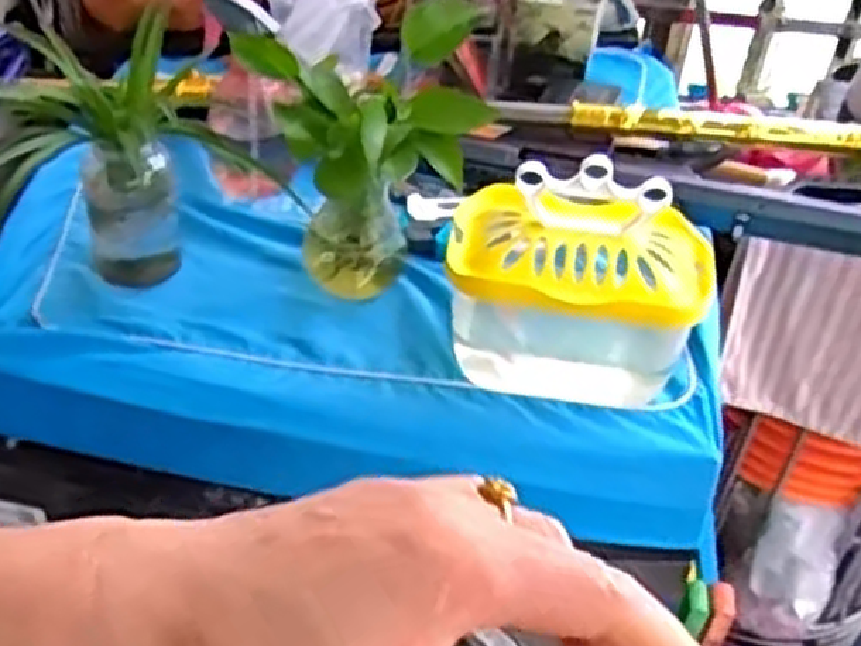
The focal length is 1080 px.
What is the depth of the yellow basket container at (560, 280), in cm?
78.5
